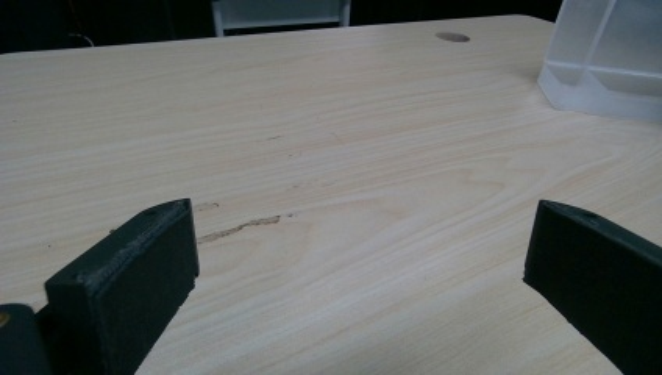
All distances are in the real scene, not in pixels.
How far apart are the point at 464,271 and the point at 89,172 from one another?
237 millimetres

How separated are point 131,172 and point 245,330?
0.466 ft

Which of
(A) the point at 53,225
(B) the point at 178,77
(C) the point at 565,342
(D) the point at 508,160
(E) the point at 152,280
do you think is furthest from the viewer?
(B) the point at 178,77

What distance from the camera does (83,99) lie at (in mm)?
299

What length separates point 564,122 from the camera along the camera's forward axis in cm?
30.0

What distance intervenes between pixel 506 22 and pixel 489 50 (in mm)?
169

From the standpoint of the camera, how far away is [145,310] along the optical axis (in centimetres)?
6.5

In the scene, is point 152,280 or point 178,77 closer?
point 152,280

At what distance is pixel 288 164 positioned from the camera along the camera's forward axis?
0.23 meters

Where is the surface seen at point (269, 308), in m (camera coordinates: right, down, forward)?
(-0.028, 0.054, 0.151)

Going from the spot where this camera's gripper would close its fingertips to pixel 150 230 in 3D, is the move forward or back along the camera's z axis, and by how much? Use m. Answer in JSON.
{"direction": "back", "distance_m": 0.045}

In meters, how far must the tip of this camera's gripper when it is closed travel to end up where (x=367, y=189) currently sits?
0.10

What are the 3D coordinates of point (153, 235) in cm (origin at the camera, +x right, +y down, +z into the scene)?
(-3.6, 1.0, 6.9)

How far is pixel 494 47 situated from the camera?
453 millimetres

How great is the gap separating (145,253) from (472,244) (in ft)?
0.54

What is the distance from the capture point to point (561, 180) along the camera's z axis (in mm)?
233

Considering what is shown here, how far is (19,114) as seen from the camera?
0.899ft

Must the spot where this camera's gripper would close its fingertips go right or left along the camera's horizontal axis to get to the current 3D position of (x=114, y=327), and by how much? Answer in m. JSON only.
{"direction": "left", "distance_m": 0.046}

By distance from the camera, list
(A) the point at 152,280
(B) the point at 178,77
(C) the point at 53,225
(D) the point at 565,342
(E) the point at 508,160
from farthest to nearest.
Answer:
(B) the point at 178,77
(E) the point at 508,160
(C) the point at 53,225
(D) the point at 565,342
(A) the point at 152,280

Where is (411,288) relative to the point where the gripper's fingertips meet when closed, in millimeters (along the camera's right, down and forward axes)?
(29, 41, 49)

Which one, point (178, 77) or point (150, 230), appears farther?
point (178, 77)

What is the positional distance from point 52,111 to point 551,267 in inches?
14.10

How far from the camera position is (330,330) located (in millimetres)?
144

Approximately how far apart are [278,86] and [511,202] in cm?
23.1

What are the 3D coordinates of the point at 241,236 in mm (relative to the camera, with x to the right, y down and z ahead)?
(-49, 26, 183)

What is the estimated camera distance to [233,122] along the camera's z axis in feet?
0.90

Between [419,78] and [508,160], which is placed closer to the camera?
[508,160]
